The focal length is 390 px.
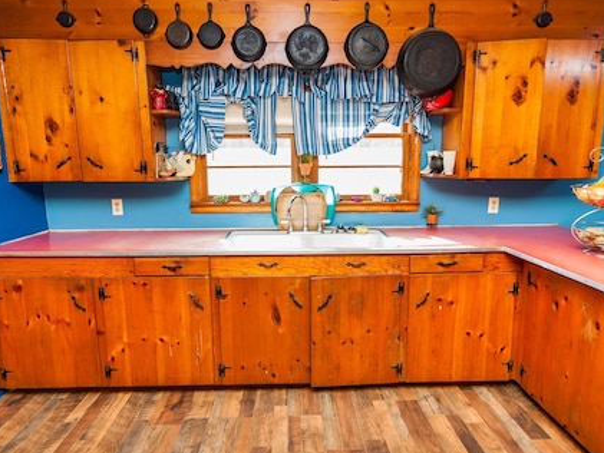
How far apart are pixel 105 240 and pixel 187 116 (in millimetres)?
951

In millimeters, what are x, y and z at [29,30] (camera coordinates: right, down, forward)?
(-1604, -1153, 2221)

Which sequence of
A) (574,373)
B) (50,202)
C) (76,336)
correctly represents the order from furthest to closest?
(50,202) → (76,336) → (574,373)

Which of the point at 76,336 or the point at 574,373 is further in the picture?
the point at 76,336

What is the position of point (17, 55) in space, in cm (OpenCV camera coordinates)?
(-162, -98, 216)

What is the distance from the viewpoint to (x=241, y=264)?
2167 millimetres

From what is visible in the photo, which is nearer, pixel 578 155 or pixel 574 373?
pixel 574 373

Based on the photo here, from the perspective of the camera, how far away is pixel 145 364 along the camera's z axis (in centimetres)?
224

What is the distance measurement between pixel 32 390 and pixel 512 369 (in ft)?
9.35

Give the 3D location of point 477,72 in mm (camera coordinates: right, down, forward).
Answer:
(1024, -907, 2279)

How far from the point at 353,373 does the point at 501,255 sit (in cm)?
108

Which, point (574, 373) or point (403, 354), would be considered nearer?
point (574, 373)

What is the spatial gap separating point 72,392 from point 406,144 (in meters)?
2.67

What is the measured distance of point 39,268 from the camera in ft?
6.97

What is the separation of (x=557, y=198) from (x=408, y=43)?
1.57m

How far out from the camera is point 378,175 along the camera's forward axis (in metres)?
2.82

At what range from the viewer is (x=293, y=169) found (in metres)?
2.76

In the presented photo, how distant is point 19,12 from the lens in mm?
2200

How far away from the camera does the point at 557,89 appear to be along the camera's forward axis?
89.7 inches

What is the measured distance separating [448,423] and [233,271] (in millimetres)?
1379

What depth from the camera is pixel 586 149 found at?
2.35 metres

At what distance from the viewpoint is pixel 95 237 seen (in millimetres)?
2505

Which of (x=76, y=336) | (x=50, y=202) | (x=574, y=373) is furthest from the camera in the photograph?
(x=50, y=202)
